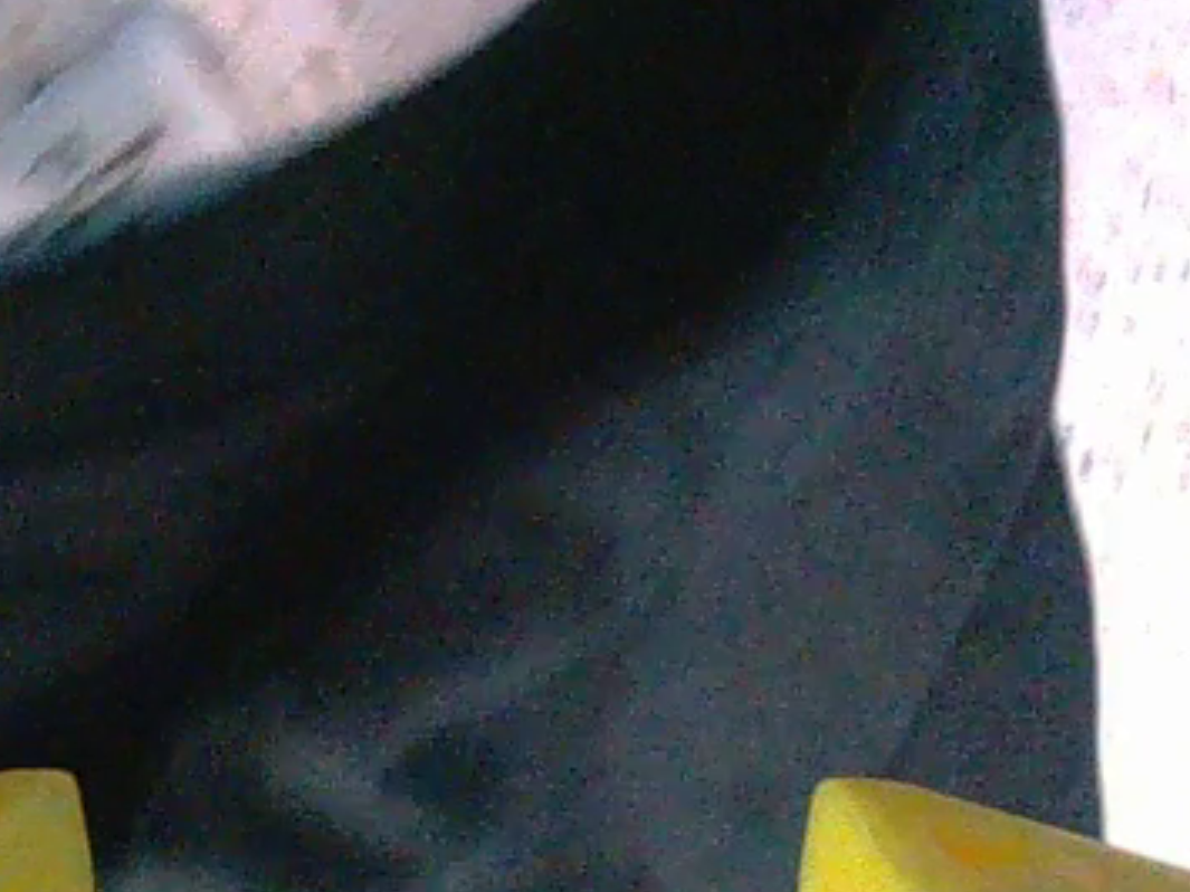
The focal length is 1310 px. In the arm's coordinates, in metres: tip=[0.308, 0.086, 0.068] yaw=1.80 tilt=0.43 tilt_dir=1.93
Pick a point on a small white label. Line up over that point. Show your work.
Small white label: at (78, 145)
Spot straight below the gripper: (235, 500)
Error right in the picture ~ -0.012 m
Error up in the picture ~ 0.039 m
Picture right, in the arm's axes = (cos(yaw), sin(yaw)) = (cos(1.80), sin(1.80)) = (-0.227, 0.974)
Picture up, in the arm's axes = (-sin(yaw), cos(yaw)) = (-0.974, -0.227)
Move = error right * picture right + error up * picture up = -0.012 * (-0.227, 0.974) + 0.039 * (-0.974, -0.227) = (-0.035, -0.021) m
Target = tip + move = (0.308, 0.086) + (-0.035, -0.021) = (0.273, 0.065) m
Distance to move = sqrt((-0.035)**2 + (-0.021)**2) = 0.041 m
Lined up already (within 0.02 m)? 0.041 >= 0.02, so no
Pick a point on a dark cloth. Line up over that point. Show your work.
Dark cloth: at (628, 538)
Spot straight below the gripper: (235, 500)
Error right in the picture ~ 0.044 m
Error up in the picture ~ -0.012 m
Picture right, in the arm's axes = (cos(yaw), sin(yaw)) = (cos(1.80), sin(1.80)) = (-0.227, 0.974)
Picture up, in the arm's axes = (-sin(yaw), cos(yaw)) = (-0.974, -0.227)
Move = error right * picture right + error up * picture up = 0.044 * (-0.227, 0.974) + (-0.012) * (-0.974, -0.227) = (0.002, 0.046) m
Target = tip + move = (0.308, 0.086) + (0.002, 0.046) = (0.310, 0.132) m
Distance to move = sqrt(0.002**2 + 0.046**2) = 0.046 m
Lined up already (within 0.02 m)? 0.046 >= 0.02, so no
